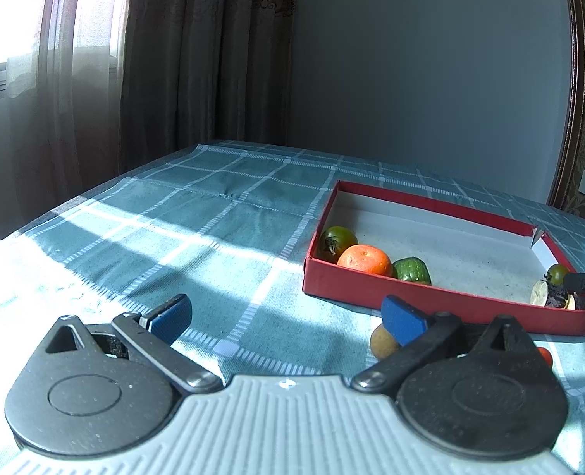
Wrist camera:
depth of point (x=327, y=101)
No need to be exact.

about 1199 mm

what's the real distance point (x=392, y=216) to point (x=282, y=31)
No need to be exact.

about 1182 mm

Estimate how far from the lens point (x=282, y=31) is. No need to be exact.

about 1082 mm

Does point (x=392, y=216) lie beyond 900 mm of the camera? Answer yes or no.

no

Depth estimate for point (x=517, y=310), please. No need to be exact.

about 174 mm

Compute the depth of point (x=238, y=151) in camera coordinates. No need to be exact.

about 560 mm

